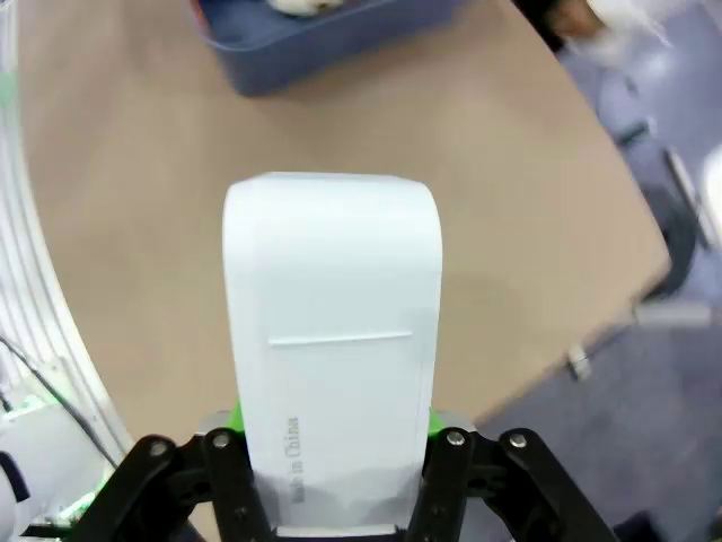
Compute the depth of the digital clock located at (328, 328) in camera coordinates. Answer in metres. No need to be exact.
0.09 metres
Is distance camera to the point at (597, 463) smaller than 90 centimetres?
no
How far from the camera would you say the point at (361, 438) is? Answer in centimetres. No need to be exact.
10 centimetres
